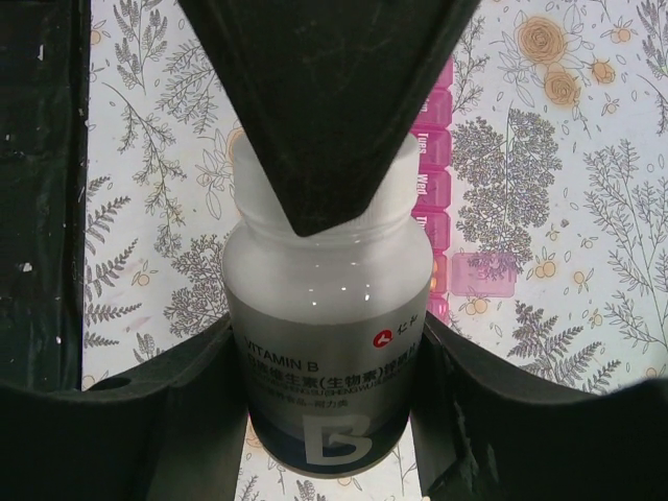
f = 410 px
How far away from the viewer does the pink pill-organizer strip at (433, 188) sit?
27.2 centimetres

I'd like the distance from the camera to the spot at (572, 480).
4.8 centimetres

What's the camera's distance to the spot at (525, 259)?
29.7 centimetres

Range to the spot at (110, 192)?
27.4 centimetres

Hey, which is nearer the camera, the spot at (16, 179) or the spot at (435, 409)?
the spot at (435, 409)

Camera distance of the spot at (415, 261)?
8.8 centimetres

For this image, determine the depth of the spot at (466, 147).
30.1 centimetres

